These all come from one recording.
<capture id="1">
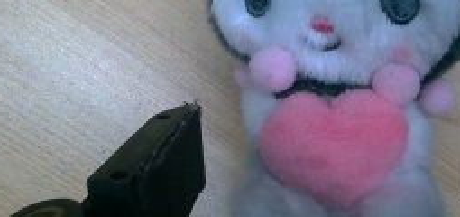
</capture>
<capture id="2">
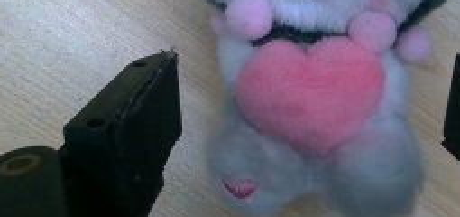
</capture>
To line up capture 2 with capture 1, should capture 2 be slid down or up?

Down.

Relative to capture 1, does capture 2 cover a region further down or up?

Down.

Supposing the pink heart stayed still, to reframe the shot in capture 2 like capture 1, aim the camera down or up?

Up.

